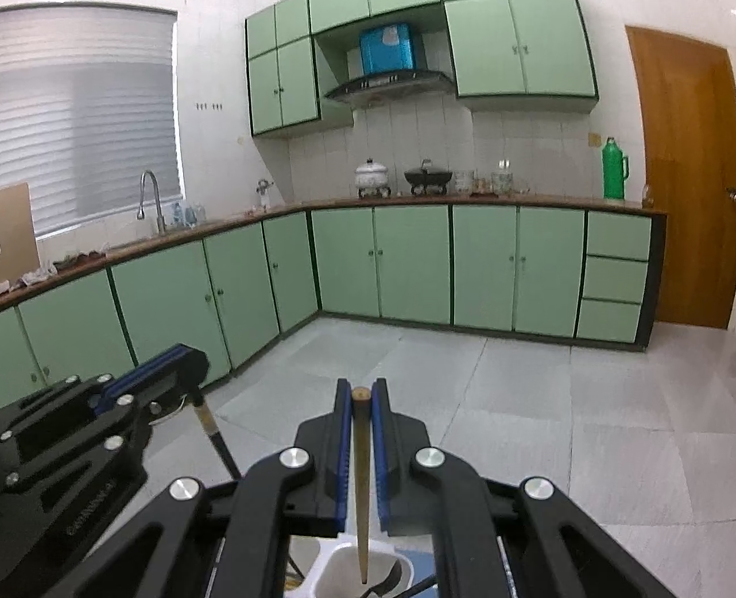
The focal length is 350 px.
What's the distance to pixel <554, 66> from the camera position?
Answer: about 133.2 centimetres
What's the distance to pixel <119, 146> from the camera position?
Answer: about 149.9 centimetres
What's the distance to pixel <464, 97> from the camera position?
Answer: about 164.0 centimetres
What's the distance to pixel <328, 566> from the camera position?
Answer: about 23.1 centimetres
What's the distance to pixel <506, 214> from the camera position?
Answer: about 167.2 centimetres
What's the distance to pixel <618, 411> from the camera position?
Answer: about 115.6 centimetres
